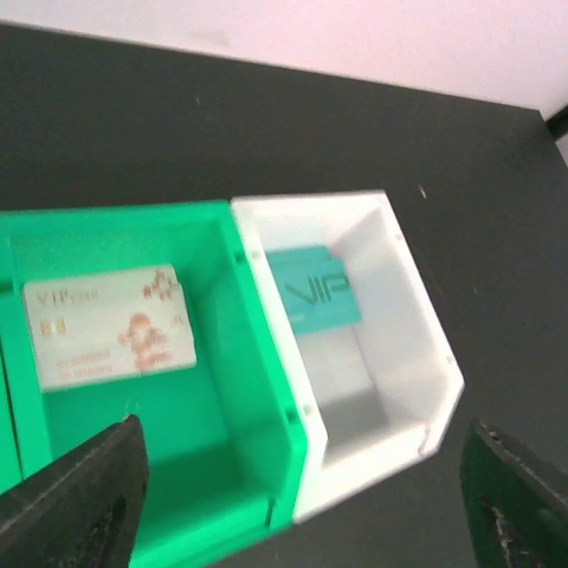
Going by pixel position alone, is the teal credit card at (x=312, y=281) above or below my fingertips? Above.
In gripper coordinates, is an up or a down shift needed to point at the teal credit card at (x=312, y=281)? Down.
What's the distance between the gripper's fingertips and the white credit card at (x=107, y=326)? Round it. 21 centimeters.
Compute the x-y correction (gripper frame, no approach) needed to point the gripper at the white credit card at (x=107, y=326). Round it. Left: 12 centimeters; down: 6 centimeters.
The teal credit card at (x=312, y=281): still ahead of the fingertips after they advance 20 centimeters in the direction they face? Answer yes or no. Yes.
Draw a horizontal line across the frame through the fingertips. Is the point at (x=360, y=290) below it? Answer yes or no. No.
